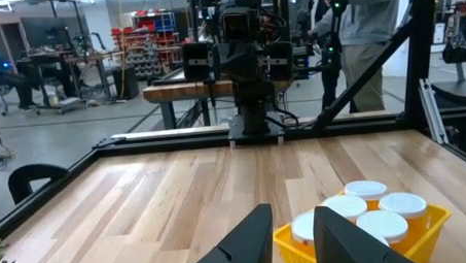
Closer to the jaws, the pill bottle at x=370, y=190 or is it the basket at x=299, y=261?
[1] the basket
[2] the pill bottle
[1]

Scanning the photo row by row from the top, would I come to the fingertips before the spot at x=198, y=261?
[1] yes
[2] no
[1]

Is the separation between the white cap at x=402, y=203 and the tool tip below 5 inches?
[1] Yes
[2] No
[2]

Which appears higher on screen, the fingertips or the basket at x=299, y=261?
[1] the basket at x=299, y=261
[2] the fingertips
[2]

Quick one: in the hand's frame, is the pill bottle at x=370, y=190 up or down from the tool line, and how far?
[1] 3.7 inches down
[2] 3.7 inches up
[1]

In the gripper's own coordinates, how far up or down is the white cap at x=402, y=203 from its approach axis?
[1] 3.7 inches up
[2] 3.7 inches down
[2]

